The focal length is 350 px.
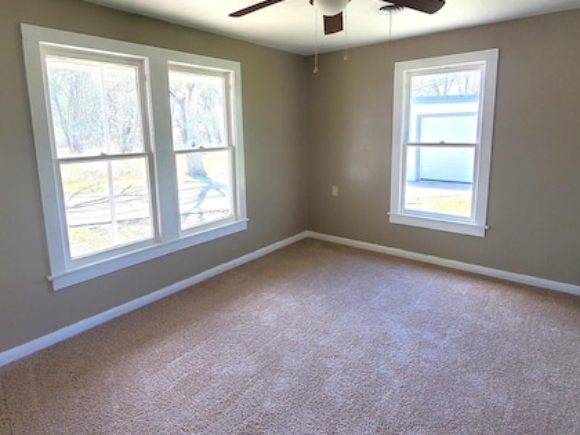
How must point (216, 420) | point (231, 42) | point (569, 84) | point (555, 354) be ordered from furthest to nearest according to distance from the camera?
point (231, 42) → point (569, 84) → point (555, 354) → point (216, 420)

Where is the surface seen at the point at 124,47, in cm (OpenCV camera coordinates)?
(-130, -135, 255)

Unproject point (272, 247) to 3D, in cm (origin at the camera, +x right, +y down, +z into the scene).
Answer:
(-23, 35, 439)

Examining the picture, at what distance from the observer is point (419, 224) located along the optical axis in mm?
3939

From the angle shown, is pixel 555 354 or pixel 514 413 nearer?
pixel 514 413

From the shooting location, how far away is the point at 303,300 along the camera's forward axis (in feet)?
10.3

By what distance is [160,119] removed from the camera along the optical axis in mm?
2890

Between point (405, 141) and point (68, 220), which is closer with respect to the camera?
point (68, 220)

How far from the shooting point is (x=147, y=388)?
2.12 meters

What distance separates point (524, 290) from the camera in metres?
3.28

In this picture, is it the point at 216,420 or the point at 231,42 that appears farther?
the point at 231,42

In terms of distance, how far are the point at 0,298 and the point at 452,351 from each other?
2998 mm

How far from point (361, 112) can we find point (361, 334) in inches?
101

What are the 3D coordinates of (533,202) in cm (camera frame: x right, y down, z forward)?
(222, -17, 323)

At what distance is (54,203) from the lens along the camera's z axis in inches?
93.9

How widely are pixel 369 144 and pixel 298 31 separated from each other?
1548mm

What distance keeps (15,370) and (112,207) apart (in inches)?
48.1

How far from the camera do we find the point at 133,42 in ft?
8.55

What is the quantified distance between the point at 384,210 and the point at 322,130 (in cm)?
129

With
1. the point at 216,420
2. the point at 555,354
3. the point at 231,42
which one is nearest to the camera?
the point at 216,420

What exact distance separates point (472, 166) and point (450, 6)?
1548 millimetres

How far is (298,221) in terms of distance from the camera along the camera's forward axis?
475 cm

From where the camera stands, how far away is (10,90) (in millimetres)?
2077
